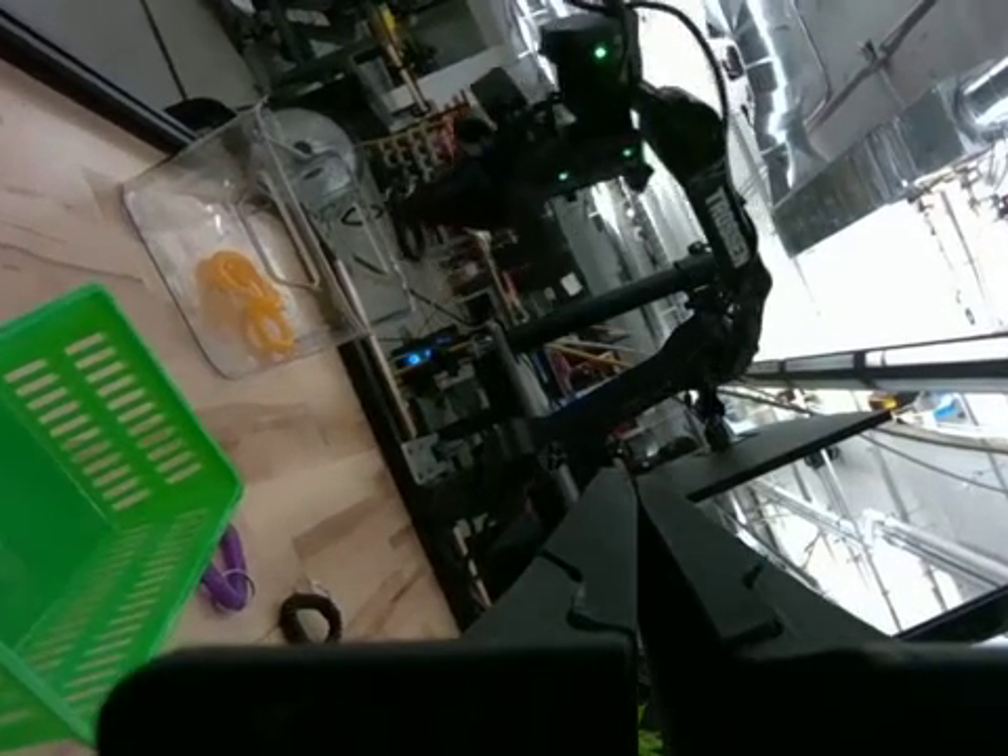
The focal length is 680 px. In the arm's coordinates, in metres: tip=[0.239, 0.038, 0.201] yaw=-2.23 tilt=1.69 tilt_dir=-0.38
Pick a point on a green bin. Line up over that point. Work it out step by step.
Green bin: pixel (70, 481)
Spot straight below the gripper: left of the picture
Error right in the picture ≈ -0.067 m (measured parallel to the ground, though from here the point appears right of the landing spot)
Error up in the picture ≈ 0.201 m
Picture right, in the arm's axes = (cos(yaw), sin(yaw)) = (cos(-2.23), sin(-2.23)) = (-0.612, -0.790)
Picture up, in the arm's axes = (-sin(yaw), cos(yaw)) = (0.790, -0.612)
Move = error right × picture right + error up × picture up = -0.067 × (-0.612, -0.790) + 0.201 × (0.790, -0.612) = (0.200, -0.070) m
New position = tip + move = (0.239, 0.038) + (0.200, -0.070) = (0.439, -0.032) m
Length of the move = √(0.200² + (-0.070)²) = 0.212 m
Already lined up (within 0.02 m)? 0.212 ≥ 0.02, so no
